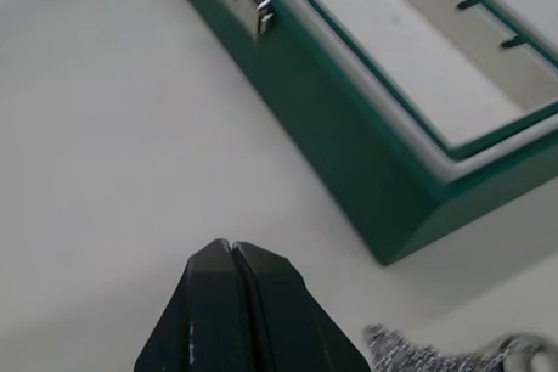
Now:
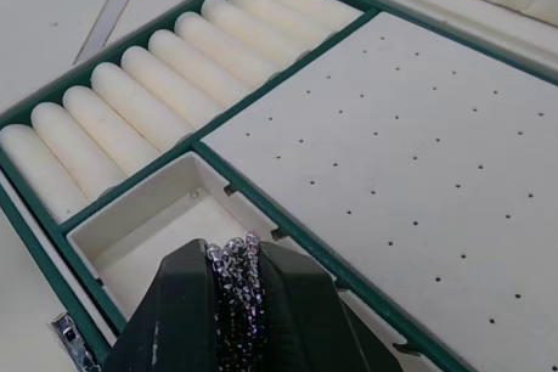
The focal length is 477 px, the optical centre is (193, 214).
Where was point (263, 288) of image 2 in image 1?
on the gripper
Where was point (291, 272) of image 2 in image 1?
on the gripper
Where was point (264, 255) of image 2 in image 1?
on the gripper
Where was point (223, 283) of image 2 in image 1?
on the gripper
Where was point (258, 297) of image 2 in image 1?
on the gripper
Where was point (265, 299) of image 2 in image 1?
on the gripper
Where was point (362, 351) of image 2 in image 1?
on the gripper
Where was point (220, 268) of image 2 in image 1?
on the gripper
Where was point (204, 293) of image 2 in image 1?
on the gripper
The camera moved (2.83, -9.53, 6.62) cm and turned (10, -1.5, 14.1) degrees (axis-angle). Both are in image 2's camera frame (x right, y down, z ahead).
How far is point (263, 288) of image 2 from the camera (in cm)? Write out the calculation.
Same point in image 1: it moves with the camera, so can't triangulate
Estimated depth ≈ 8.4 cm
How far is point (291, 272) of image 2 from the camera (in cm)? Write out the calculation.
Same point in image 1: it moves with the camera, so can't triangulate
Estimated depth ≈ 7.8 cm
